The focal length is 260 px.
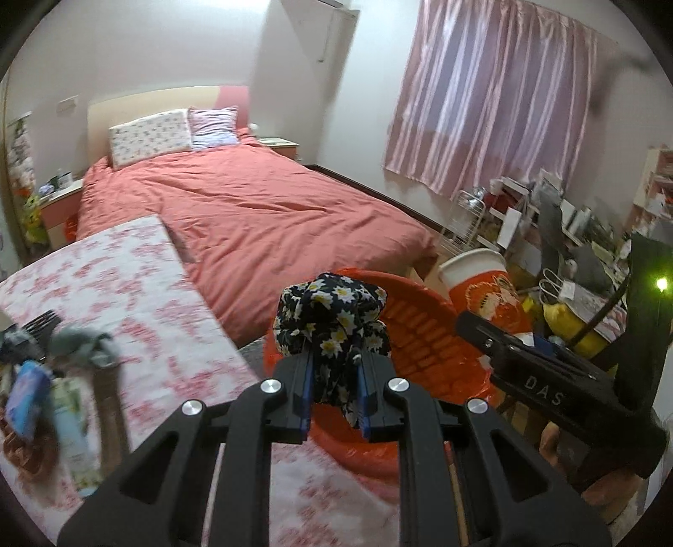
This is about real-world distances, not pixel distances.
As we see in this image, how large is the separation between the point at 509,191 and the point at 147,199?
2.206 metres

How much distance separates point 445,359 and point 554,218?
1.090m

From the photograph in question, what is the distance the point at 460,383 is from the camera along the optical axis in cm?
30.1

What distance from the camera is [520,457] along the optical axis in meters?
0.041

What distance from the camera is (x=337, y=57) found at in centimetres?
224.8

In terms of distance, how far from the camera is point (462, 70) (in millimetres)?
1512

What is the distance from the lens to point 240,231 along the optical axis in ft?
2.844

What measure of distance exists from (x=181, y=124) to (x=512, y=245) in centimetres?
260.8

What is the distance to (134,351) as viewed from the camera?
0.187 meters

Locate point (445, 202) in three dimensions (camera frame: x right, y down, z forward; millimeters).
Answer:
(1030, -682, 2219)

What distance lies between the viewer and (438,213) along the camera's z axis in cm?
231.7

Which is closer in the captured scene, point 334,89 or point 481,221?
point 481,221

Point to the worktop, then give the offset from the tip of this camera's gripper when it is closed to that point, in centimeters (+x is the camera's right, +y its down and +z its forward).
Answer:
[139, 286], offset (-24.2, -2.0, 11.9)

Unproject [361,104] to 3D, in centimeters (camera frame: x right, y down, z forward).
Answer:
(28.1, -186.5, 238.7)

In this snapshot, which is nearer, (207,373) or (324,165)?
(207,373)

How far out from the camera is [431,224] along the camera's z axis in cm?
239.5

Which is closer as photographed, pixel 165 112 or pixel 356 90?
pixel 165 112

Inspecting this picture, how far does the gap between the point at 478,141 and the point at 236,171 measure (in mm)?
1890
